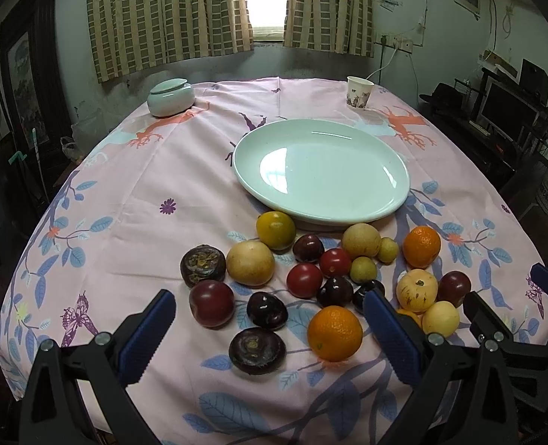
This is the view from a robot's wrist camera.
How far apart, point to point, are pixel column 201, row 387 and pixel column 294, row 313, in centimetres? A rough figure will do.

10 centimetres

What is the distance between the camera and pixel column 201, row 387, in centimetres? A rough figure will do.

13 centimetres

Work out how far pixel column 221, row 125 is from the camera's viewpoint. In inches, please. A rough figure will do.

18 inches

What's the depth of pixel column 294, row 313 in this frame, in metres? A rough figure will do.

0.19 metres

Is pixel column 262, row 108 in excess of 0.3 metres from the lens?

yes

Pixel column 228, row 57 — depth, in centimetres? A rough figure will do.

98 centimetres

